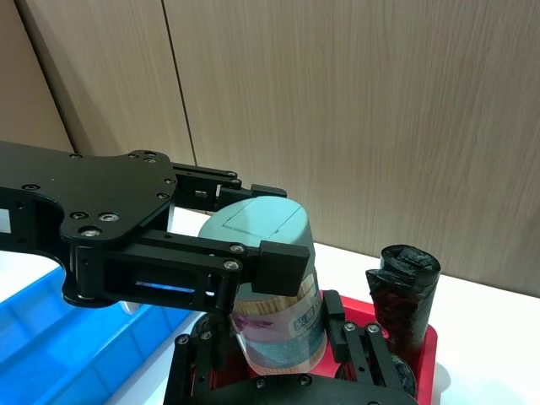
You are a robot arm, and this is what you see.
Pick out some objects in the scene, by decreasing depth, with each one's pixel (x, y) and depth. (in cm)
1. blue plastic bin: [52, 351], 41.3 cm
2. red plastic bin: [361, 313], 34.9 cm
3. black plastic bag roll: [402, 289], 26.3 cm

